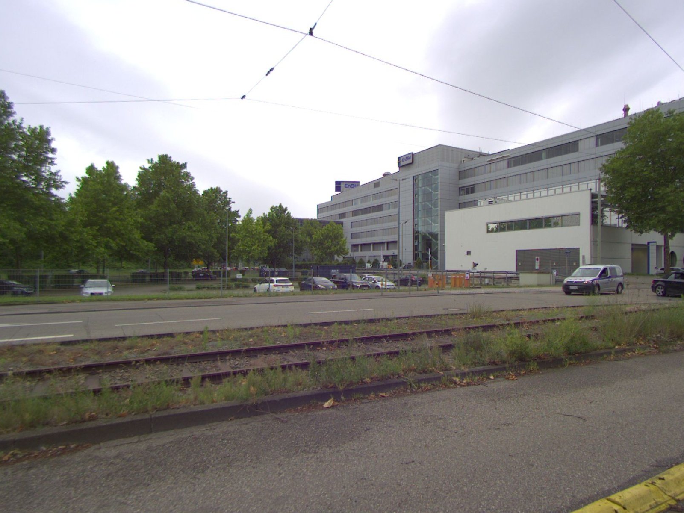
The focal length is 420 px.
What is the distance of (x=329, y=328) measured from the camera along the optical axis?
10.4 metres

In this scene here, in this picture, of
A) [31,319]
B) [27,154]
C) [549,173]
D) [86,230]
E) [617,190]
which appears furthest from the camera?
[549,173]

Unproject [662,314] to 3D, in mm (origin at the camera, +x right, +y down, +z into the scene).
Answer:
(6800, 1182, 9000)

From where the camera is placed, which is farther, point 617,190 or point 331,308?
point 617,190

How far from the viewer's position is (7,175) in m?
32.4

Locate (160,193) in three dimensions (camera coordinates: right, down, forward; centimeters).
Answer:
(-2423, -802, 5568)

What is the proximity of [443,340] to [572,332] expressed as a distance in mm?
2266

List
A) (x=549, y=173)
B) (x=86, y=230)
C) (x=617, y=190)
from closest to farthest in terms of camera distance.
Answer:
1. (x=86, y=230)
2. (x=617, y=190)
3. (x=549, y=173)

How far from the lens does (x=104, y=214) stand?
4467 cm

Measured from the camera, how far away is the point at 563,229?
5153 centimetres

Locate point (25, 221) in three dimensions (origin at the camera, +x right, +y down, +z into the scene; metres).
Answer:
(-25.43, -2.72, 33.54)

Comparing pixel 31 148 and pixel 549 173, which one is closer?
pixel 31 148

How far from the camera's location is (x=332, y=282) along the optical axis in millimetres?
24188

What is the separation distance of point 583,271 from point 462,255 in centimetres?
3868

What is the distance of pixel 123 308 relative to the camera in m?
15.1

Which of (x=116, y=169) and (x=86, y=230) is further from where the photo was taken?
(x=116, y=169)

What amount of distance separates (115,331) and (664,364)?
11039 millimetres

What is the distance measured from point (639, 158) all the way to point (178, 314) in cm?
4841

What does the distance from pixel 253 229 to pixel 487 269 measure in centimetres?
3273

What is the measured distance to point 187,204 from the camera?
196 ft

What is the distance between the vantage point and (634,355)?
7.39 meters

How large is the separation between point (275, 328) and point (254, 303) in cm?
750

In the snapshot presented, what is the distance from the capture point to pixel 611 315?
8.74m
